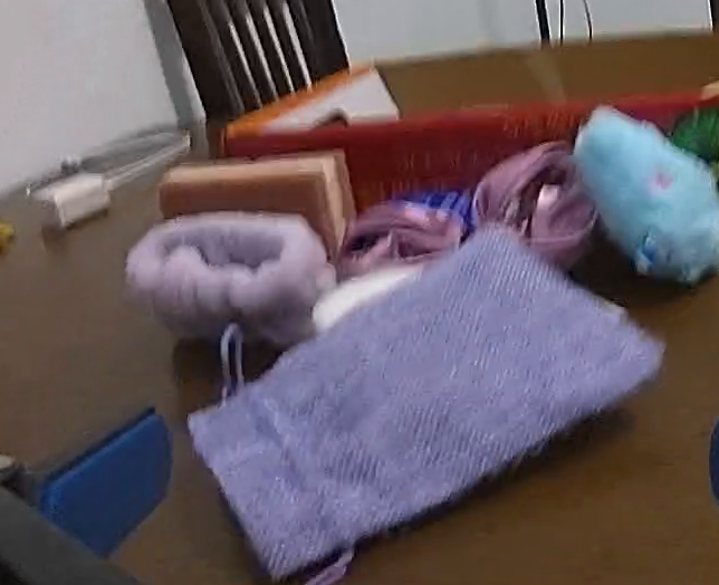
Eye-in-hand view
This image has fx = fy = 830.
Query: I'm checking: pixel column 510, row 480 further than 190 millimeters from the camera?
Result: Yes
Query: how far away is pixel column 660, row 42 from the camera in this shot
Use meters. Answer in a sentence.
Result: In camera coordinates, pixel column 660, row 42 has a depth of 0.557 meters.
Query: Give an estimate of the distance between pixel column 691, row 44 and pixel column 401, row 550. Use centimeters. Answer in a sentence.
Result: The 3D distance between pixel column 691, row 44 and pixel column 401, row 550 comes to 46.4 centimeters.
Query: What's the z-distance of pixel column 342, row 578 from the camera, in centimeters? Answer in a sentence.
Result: The distance from the camera to pixel column 342, row 578 is 22.4 centimeters.
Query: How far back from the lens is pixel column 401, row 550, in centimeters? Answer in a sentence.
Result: Pixel column 401, row 550 has a depth from the camera of 23.0 centimeters.
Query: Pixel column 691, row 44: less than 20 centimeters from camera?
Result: No
